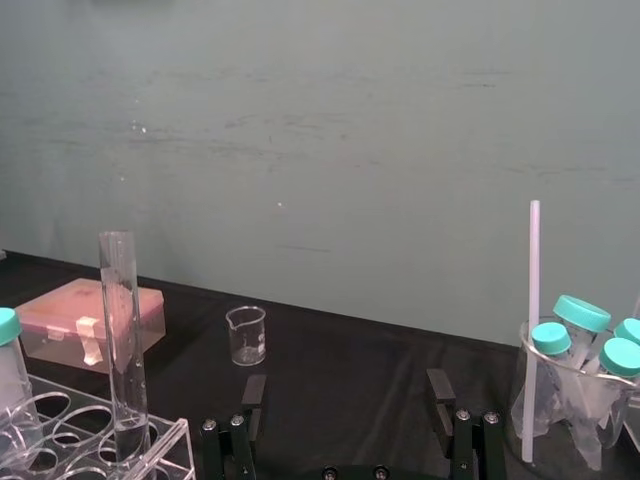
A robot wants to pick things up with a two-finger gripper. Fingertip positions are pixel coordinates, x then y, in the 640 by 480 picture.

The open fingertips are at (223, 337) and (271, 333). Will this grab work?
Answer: Yes

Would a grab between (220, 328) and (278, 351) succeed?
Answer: Yes

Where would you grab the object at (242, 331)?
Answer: [[218, 343], [276, 336]]

